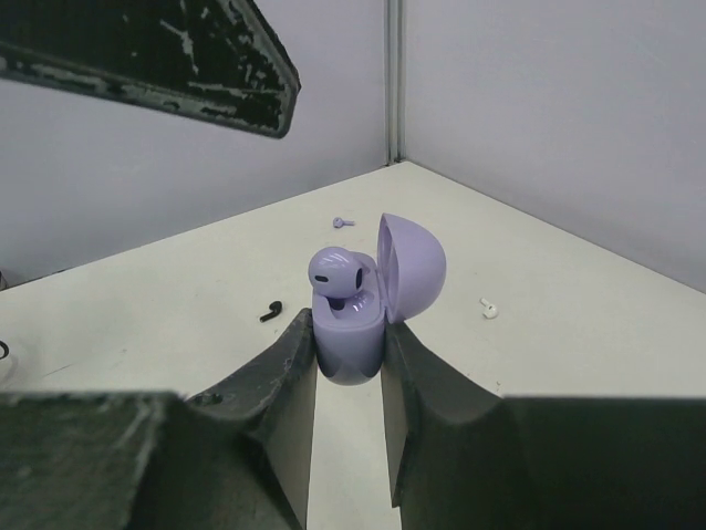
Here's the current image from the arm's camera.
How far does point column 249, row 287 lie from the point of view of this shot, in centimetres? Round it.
It's about 54 centimetres away.
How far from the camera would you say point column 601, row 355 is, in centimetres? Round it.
It's 42 centimetres away.
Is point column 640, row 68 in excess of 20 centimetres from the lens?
Yes
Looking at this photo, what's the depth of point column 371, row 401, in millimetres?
Somewhere near 392 millimetres.
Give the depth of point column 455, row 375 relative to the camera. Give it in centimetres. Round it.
Roughly 9 centimetres.
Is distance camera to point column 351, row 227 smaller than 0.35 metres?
No
